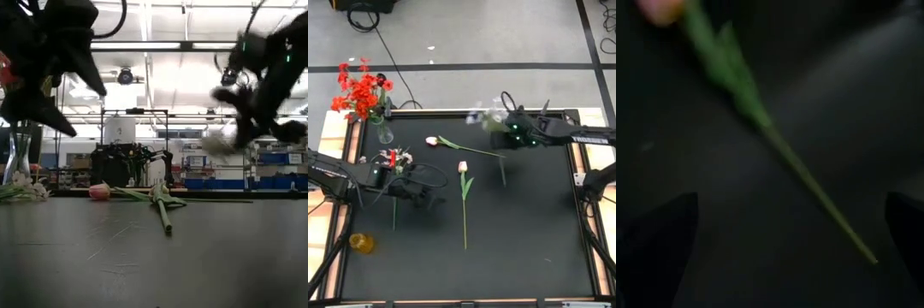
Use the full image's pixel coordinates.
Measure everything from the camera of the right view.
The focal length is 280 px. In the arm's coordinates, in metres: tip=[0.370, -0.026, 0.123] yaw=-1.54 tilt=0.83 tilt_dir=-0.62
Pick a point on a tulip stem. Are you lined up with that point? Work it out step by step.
Tulip stem: pixel (749, 111)
Spot straight below the gripper: (693, 219)
Offset right in the picture ≈ 0.037 m
Offset up in the picture ≈ 0.091 m
Picture right, in the arm's axes = (cos(yaw), sin(yaw)) = (cos(-1.54), sin(-1.54)) = (0.031, -1.000)
Picture up, in the arm's axes = (-sin(yaw), cos(yaw)) = (1.000, 0.031)
Move = offset right · picture right + offset up · picture up = 0.037 · (0.031, -1.000) + 0.091 · (1.000, 0.031) = (0.092, -0.034) m
Goal = tip + move = (0.370, -0.026) + (0.092, -0.034) = (0.462, -0.060) m
Length of the move = √(0.092² + (-0.034)²) = 0.098 m
Lined up (within 0.02 m)? 0.098 ≥ 0.02, so no
